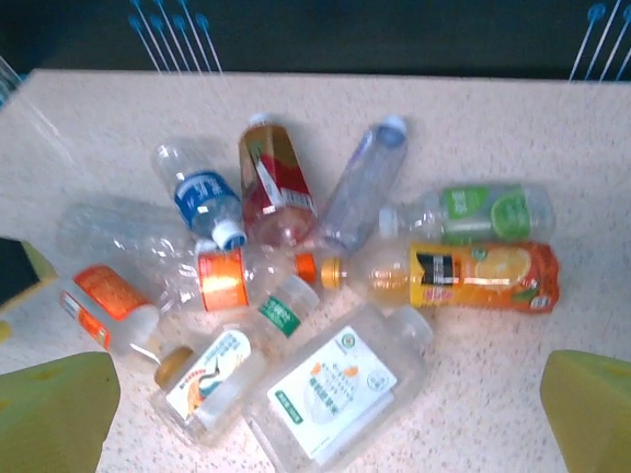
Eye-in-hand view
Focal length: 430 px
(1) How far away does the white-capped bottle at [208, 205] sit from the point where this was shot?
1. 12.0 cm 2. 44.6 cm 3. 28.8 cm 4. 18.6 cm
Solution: 2.
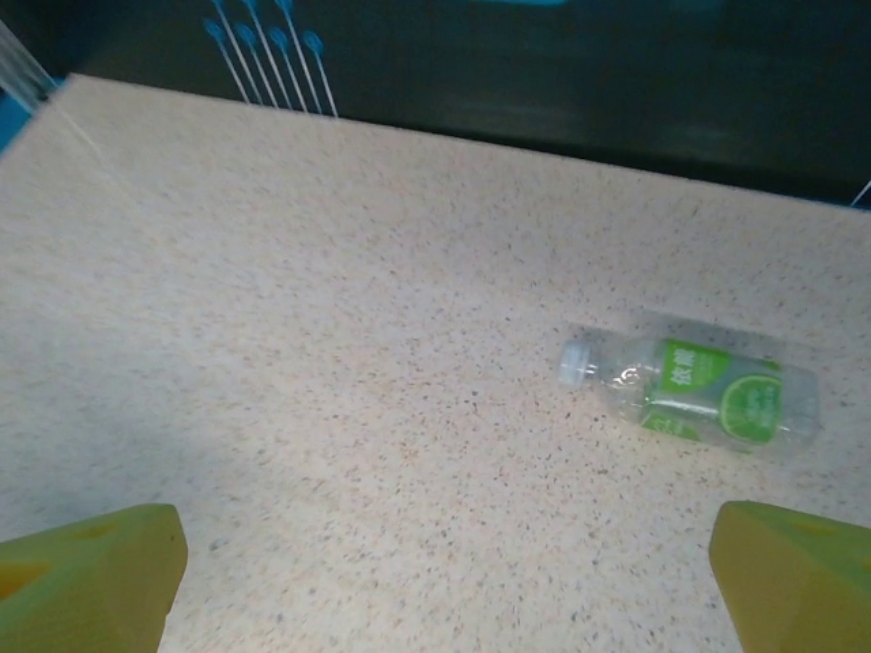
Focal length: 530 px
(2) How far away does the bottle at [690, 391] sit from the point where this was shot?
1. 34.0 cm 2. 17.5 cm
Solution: 1.
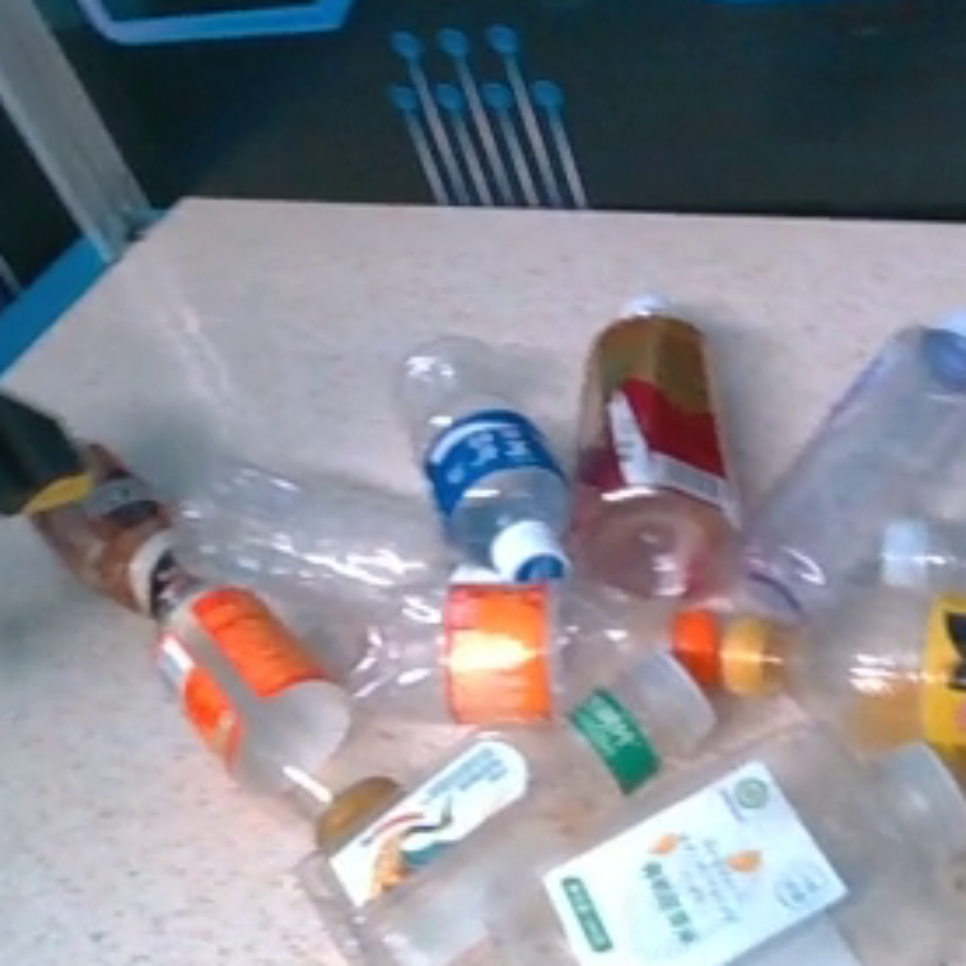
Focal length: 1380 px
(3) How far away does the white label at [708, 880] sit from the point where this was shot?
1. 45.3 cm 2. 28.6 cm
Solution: 1.
